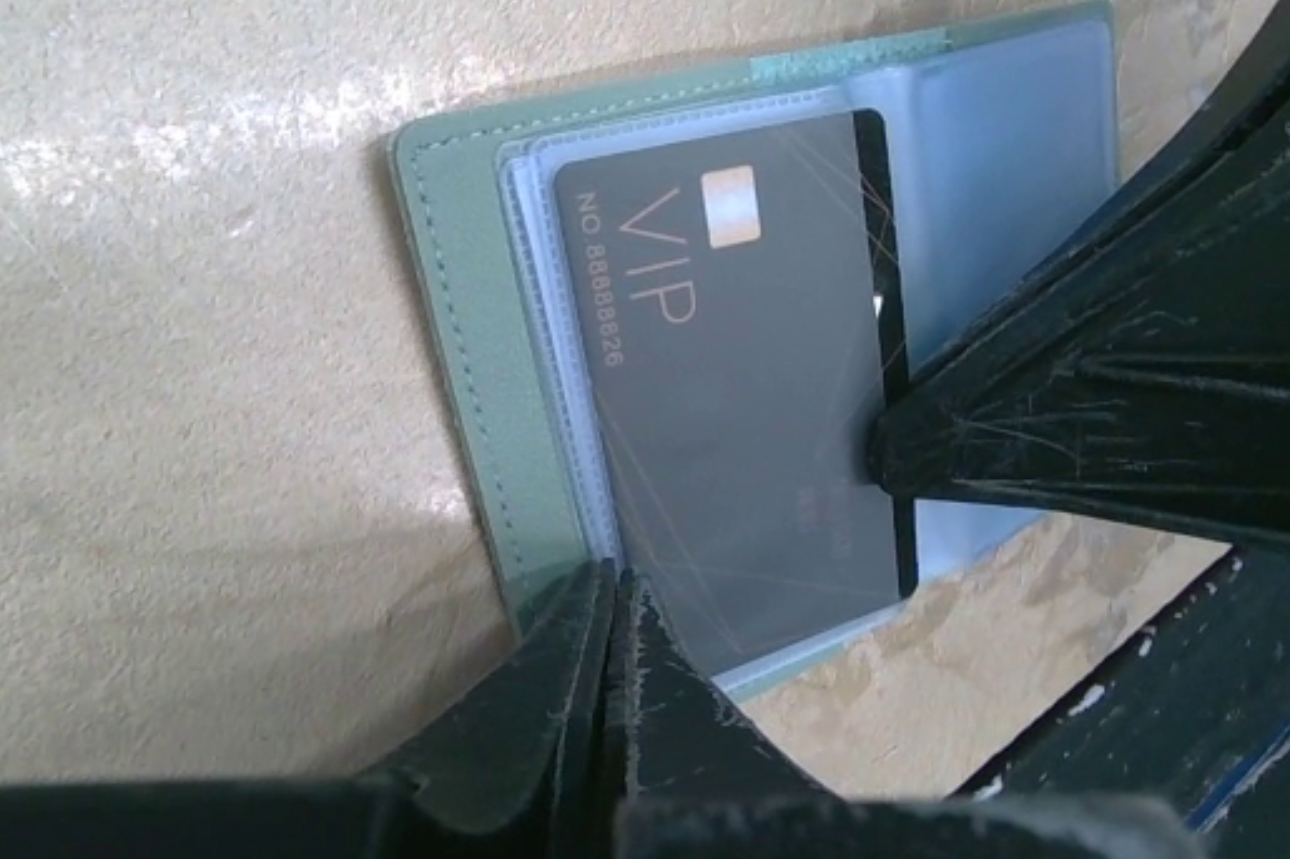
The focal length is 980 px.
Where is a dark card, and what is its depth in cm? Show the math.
Pixel: (734, 272)
Edge pixels: (714, 138), (805, 637)
Apparent size = sqrt((805 - 714)^2 + (637 - 138)^2) = 507 px
True size ≈ 8.5 cm
Depth = focal length * true size / apparent size = 980 * 8.5 / 507 = 16.4 cm
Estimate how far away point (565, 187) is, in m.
0.137
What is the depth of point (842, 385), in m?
0.165
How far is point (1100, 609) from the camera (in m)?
0.238
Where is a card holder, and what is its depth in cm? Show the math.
Pixel: (995, 114)
Edge pixels: (745, 60), (850, 633)
Apparent size = sqrt((850 - 745)^2 + (633 - 60)^2) = 583 px
True size ≈ 9.9 cm
Depth = focal length * true size / apparent size = 980 * 9.9 / 583 = 16.6 cm
